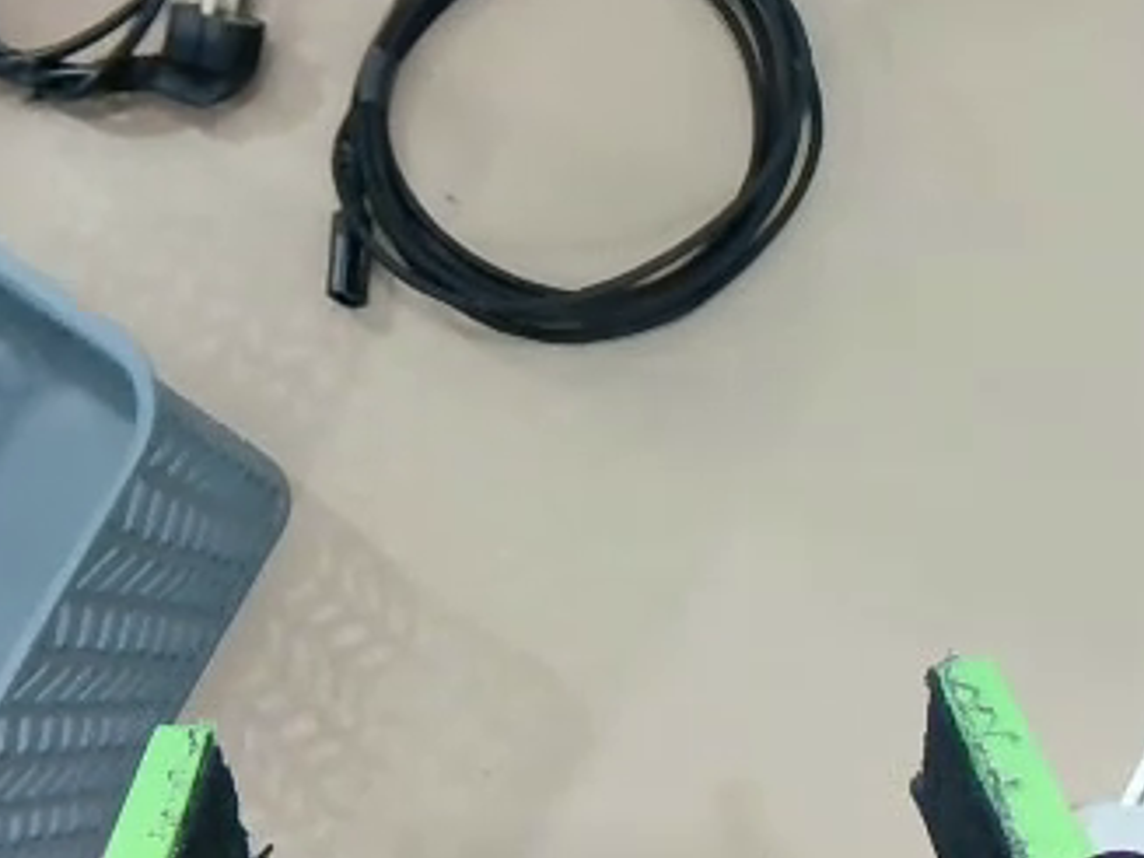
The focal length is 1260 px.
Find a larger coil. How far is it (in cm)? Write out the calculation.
Location: (585, 155)
Endpoints: (360, 67), (816, 159)
Span in the image = √((816 - 360)² + (159 - 67)²) = 465 px
Actual span ≈ 16.2 cm
Distance from the camera = focal length × actual span / span in the image = 1260 × 16.2 / 465 = 43.9 cm
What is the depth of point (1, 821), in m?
0.31
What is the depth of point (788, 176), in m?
0.41
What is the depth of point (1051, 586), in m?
0.38
